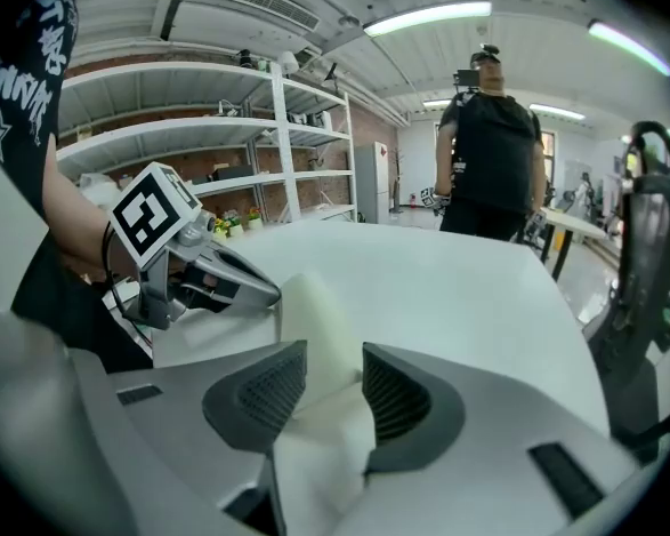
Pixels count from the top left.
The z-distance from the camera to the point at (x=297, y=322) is 171 millimeters.
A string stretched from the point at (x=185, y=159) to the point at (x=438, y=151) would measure 1960 millimeters.
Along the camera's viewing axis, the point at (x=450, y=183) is 750 millimeters out.
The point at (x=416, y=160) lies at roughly 4513 millimeters from the camera.
